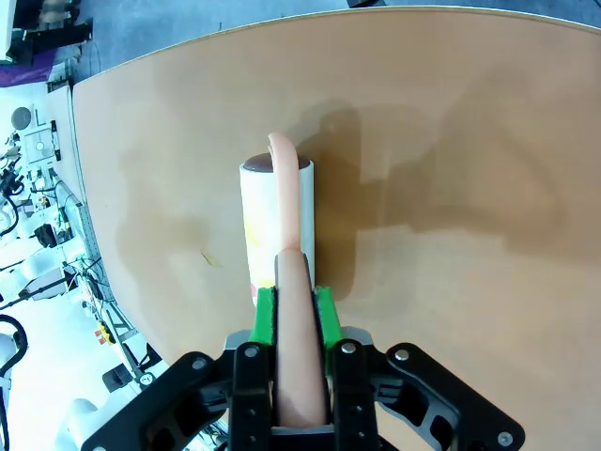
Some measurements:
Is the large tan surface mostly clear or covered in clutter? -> The tan surface is mostly clear.
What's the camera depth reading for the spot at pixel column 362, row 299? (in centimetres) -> About 22.6 centimeters from the camera.
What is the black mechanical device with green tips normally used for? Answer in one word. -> Gripping
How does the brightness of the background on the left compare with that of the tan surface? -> Brighter, almost washed out
